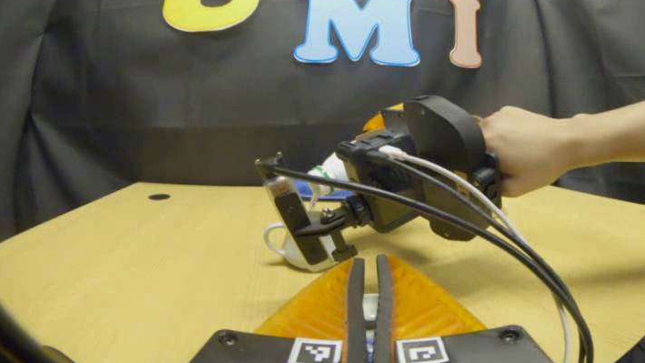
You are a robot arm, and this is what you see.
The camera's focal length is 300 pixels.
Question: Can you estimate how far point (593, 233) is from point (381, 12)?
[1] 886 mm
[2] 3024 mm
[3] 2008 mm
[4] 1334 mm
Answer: [1]

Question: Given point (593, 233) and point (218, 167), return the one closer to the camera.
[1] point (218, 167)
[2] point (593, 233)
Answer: [2]

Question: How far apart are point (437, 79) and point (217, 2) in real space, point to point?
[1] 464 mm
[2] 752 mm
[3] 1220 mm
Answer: [2]

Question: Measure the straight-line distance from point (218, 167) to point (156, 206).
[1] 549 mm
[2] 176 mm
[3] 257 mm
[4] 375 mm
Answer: [3]

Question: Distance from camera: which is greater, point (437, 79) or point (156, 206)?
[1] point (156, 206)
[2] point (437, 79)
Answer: [2]

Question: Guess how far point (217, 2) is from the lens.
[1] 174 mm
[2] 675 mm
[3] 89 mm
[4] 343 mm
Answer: [2]

